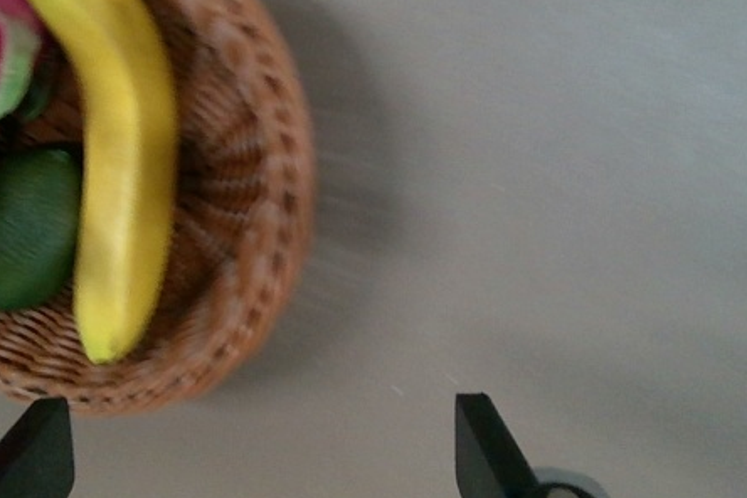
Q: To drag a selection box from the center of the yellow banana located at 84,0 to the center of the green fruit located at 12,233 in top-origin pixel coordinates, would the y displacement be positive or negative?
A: positive
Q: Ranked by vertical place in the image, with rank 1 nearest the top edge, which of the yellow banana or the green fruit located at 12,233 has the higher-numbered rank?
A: the green fruit
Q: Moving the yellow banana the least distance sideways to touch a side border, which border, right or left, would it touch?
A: left
